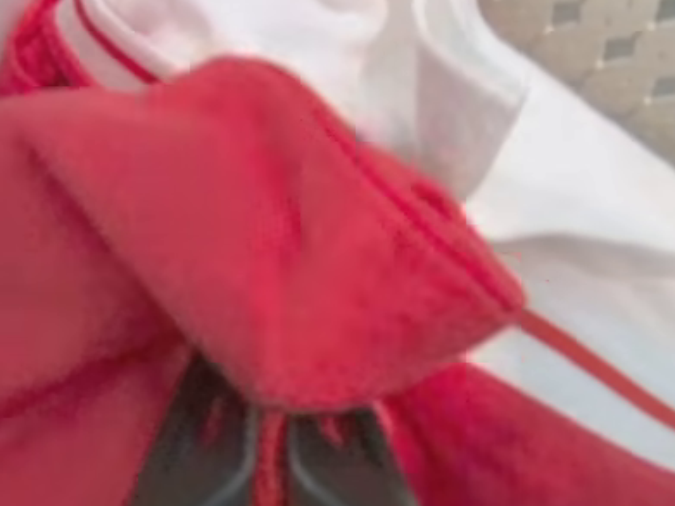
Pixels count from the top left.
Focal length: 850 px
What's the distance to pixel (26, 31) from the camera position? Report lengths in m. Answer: 0.145 m
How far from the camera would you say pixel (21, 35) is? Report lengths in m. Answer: 0.145 m
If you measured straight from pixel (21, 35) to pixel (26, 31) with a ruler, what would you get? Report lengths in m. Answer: 0.001 m
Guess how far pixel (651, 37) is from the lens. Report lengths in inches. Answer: 6.3 in
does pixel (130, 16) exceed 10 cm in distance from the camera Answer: yes
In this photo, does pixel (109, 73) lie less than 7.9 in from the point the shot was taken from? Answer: yes
